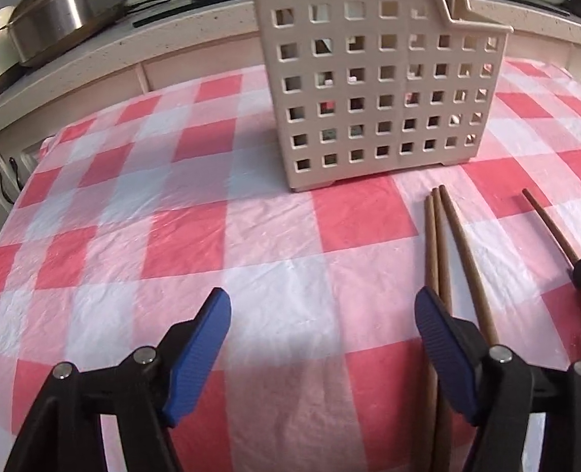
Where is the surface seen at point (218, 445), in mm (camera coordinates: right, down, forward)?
(-34, 92, 114)

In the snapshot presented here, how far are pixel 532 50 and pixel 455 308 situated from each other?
50.1 centimetres

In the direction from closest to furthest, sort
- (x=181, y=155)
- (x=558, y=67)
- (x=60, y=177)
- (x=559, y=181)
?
1. (x=559, y=181)
2. (x=181, y=155)
3. (x=60, y=177)
4. (x=558, y=67)

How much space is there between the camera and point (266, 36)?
0.122 m

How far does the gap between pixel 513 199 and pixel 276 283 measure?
0.542 feet

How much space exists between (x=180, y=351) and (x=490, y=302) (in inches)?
5.60

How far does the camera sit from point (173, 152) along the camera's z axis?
260 millimetres

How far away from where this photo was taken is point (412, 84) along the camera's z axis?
0.482 feet

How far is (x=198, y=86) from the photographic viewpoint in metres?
0.353

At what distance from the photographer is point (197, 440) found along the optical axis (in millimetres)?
115

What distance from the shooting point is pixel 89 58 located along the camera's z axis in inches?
11.85

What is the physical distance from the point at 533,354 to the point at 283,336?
12.5 cm

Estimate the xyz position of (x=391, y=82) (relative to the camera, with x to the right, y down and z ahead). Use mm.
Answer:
(53, -81, 146)

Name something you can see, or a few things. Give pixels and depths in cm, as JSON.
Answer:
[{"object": "beige perforated utensil caddy", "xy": [375, 72], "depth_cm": 14.1}]

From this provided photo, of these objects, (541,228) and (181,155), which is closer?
(541,228)

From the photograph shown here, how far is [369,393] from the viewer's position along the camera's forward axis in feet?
0.395

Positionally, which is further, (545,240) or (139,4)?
(139,4)

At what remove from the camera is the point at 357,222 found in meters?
0.181
